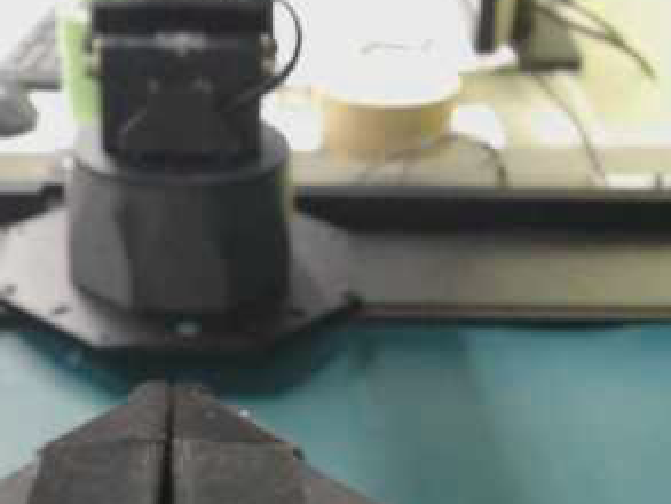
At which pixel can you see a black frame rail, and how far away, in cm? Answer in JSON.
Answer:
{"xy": [569, 266], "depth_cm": 78.1}

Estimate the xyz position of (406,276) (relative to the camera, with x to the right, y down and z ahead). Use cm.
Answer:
(3.6, 1.2, 76.4)

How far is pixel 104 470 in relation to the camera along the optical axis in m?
0.124

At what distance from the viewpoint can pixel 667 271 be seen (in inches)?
30.75

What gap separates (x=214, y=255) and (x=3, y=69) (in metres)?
0.468

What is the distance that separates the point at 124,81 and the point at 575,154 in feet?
1.537

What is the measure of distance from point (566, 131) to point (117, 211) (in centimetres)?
47.4

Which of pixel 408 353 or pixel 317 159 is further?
pixel 317 159

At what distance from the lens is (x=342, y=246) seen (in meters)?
0.741

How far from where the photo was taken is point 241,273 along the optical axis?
2.146ft

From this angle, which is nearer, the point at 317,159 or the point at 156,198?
the point at 156,198

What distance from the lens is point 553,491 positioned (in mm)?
586

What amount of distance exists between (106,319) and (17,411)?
5.9 cm

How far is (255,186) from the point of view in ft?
2.093

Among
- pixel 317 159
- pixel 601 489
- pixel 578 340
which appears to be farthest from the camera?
pixel 317 159

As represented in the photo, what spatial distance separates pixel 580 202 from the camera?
0.825 meters

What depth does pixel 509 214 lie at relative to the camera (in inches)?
32.45

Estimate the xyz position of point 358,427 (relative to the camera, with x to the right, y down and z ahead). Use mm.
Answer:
(10, 73, 622)
